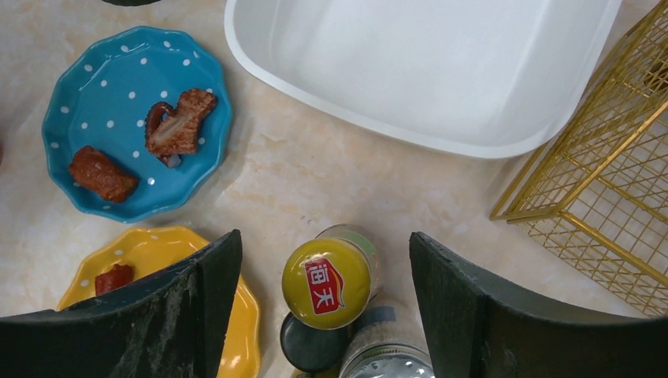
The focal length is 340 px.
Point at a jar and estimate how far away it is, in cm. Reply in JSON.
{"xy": [330, 283], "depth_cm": 12.2}
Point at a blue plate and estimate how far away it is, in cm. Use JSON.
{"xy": [149, 63], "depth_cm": 35.2}
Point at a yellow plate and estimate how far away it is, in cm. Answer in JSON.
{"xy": [149, 248], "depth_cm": 32.1}
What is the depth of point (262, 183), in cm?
33.0
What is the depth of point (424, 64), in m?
0.327
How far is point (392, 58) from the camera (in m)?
0.331
